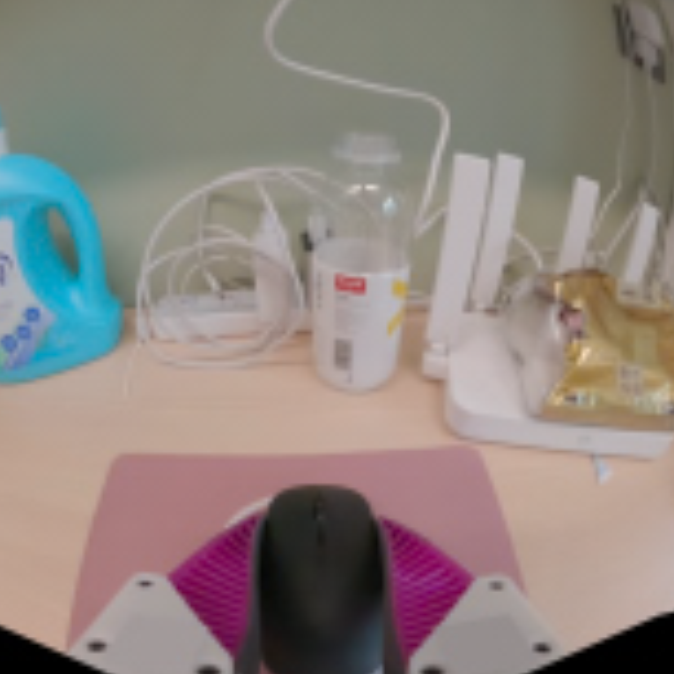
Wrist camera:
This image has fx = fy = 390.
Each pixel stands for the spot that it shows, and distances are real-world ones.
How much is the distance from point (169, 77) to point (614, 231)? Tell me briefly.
About 498 millimetres, straight-line.

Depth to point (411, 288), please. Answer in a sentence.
I'd say 401 millimetres.

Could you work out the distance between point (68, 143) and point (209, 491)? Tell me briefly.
Close to 366 millimetres.

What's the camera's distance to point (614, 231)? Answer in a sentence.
It's roughly 355 millimetres from the lens.

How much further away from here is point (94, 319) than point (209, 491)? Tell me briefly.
91 millimetres more distance.

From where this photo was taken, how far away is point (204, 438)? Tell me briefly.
255 millimetres or so.

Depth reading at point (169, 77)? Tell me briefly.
Approximately 267 millimetres.

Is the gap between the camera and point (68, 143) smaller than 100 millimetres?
No

